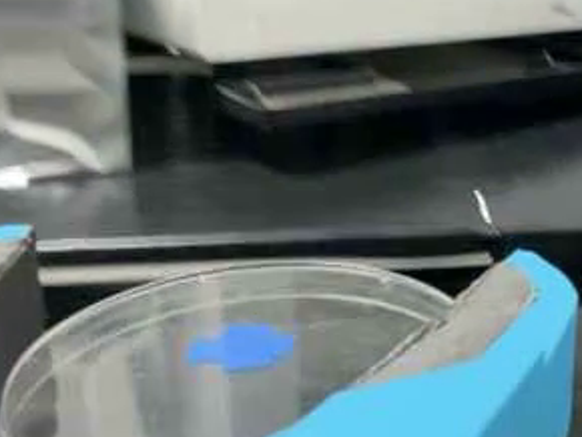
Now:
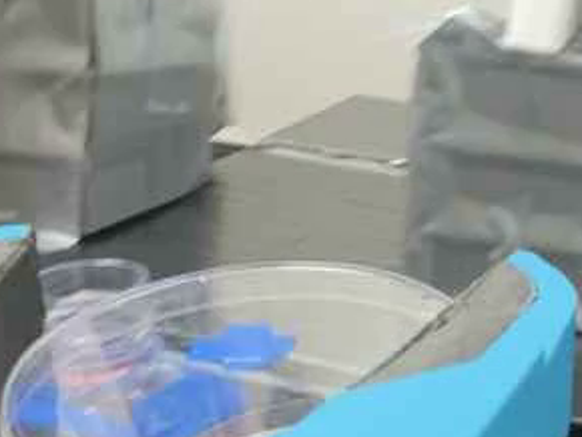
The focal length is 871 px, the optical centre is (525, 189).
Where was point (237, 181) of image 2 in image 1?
out of view
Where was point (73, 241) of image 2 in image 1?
out of view
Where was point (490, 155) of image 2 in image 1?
out of view
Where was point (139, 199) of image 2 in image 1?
out of view
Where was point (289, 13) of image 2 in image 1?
out of view
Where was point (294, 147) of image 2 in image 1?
out of view
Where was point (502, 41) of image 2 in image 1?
out of view
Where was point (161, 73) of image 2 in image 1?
out of view
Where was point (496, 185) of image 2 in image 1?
out of view
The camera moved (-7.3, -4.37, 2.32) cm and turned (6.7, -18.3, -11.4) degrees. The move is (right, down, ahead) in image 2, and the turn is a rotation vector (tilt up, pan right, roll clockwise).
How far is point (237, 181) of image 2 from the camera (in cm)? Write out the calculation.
In image 1: out of view, so can't triangulate
Depth: about 51.5 cm
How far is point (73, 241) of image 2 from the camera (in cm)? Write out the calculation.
In image 1: out of view, so can't triangulate
Depth: about 38.6 cm
